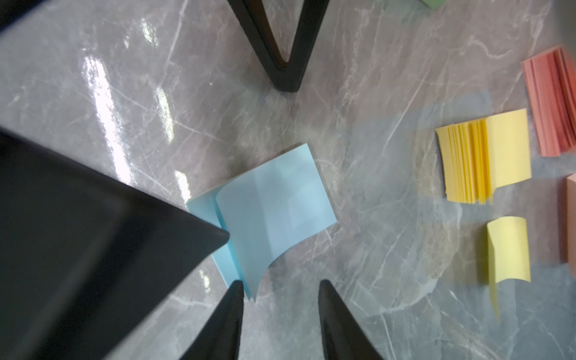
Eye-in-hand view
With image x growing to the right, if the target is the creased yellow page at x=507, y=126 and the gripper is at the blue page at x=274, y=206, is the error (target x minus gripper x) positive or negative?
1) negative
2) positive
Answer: 2)
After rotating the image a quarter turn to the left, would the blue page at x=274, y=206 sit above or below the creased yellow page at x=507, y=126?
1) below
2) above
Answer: 1)
